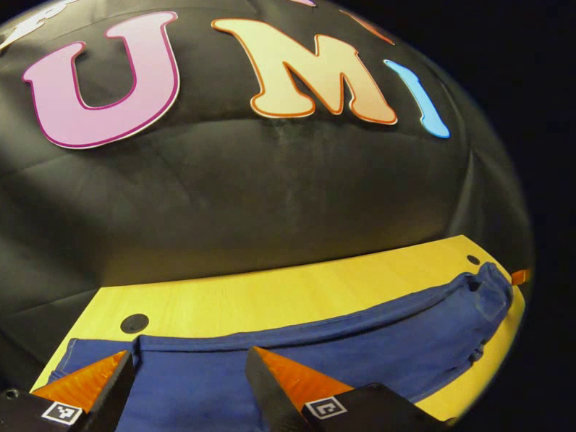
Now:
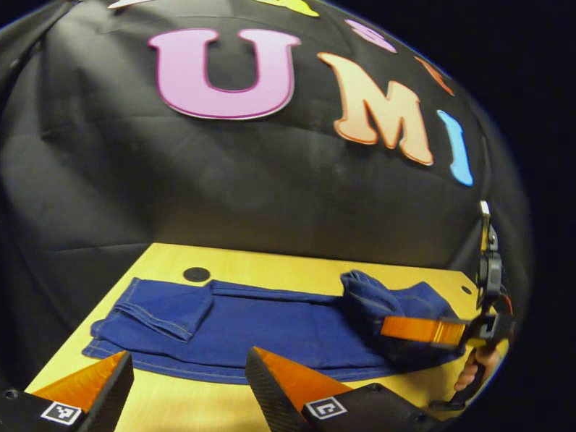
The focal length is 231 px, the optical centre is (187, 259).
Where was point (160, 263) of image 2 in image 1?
[101, 315]
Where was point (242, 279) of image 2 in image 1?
[180, 321]
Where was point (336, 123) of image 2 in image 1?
[253, 101]
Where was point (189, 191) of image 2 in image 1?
[106, 232]
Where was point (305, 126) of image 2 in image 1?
[212, 117]
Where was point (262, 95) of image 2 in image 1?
[145, 98]
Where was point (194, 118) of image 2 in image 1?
[82, 150]
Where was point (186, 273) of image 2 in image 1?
[123, 324]
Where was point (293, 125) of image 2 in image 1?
[196, 121]
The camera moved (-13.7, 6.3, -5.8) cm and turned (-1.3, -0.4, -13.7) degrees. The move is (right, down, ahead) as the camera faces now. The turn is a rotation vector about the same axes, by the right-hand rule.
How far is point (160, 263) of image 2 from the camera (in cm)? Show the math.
In image 1: (101, 315)
Lens distortion: too large to triangulate
Depth ≈ 51.2 cm
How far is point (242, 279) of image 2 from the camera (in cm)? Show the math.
In image 1: (180, 321)
Lens distortion: too large to triangulate
Depth ≈ 44.9 cm
